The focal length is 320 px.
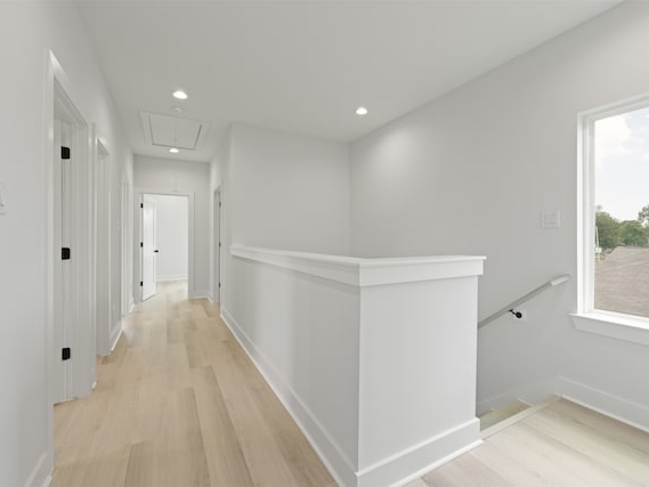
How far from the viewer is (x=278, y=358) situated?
2.37 m

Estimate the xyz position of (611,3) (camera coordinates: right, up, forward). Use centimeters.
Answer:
(178, 148, 191)

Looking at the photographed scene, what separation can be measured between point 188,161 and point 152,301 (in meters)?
2.64

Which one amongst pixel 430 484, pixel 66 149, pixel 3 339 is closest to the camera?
pixel 3 339

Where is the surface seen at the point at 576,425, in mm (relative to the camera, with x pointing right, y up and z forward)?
(1524, -1101, 1873)

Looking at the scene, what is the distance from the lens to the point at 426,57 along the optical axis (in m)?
2.56

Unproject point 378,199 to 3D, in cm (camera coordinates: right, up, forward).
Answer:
(73, 60, 428)

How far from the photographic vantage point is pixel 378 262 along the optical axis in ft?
4.57

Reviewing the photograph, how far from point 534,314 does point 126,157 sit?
512cm

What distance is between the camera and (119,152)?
12.6 ft

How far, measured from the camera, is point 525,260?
246 centimetres

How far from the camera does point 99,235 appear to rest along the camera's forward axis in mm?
2853

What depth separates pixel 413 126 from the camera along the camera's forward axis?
11.9 feet

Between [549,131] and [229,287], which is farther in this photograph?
[229,287]

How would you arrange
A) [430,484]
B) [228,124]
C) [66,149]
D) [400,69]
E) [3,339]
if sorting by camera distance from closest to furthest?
[3,339], [430,484], [66,149], [400,69], [228,124]

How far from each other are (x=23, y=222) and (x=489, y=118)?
10.5 feet

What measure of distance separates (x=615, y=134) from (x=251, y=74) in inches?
111

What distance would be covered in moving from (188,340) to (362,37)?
3.42m

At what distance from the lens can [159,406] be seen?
2.22 metres

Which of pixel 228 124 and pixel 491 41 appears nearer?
pixel 491 41

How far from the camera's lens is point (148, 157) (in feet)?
18.9

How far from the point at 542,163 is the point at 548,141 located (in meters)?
0.16

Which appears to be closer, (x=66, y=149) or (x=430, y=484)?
(x=430, y=484)
